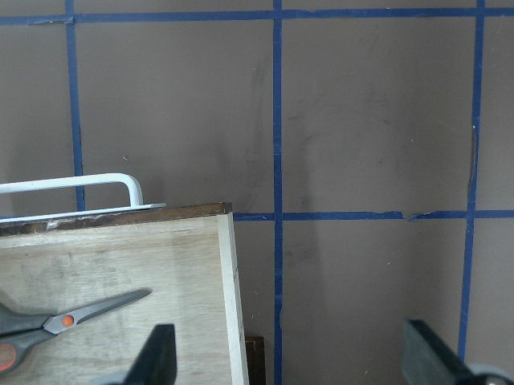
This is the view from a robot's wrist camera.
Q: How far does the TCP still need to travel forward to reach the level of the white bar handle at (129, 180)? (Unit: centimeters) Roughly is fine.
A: 16 centimeters forward.
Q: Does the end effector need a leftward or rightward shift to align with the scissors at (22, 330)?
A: Left, that's it.
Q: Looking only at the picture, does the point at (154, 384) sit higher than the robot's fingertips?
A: No.
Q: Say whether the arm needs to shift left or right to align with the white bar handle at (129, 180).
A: The answer is left.
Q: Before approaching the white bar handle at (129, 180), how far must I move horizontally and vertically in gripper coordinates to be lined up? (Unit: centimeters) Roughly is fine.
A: The gripper should go 12 centimeters left and 5 centimeters up.
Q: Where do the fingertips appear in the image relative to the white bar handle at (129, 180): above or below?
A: In the image, the fingertips are below the white bar handle at (129, 180).
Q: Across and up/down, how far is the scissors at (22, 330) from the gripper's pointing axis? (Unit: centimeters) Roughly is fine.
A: To line the gripper up with the scissors at (22, 330) in its own frame, it should move 24 centimeters left and 9 centimeters down.
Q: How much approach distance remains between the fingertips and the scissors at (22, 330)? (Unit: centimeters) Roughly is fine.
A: 18 centimeters along the approach axis.
